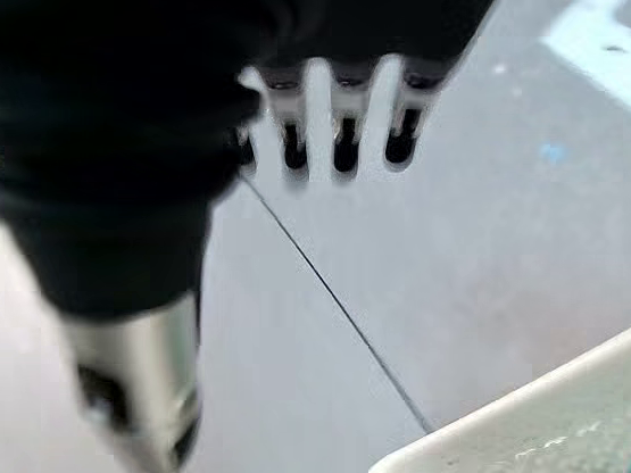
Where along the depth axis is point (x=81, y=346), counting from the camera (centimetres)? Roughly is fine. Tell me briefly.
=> In this image, the depth of point (x=81, y=346) is roughly 9 centimetres.
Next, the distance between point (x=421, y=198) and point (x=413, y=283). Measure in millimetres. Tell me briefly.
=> Going straight from point (x=421, y=198) to point (x=413, y=283) covers 144 millimetres.
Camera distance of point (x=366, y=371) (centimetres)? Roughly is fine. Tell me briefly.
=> The camera is separated from point (x=366, y=371) by 65 centimetres.
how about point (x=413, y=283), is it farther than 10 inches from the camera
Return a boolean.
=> true
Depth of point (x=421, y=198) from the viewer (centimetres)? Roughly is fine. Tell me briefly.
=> Along the camera's viewing axis, point (x=421, y=198) is 60 centimetres out.
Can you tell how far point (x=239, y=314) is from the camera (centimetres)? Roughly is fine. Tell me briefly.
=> The camera sees point (x=239, y=314) at a depth of 83 centimetres.
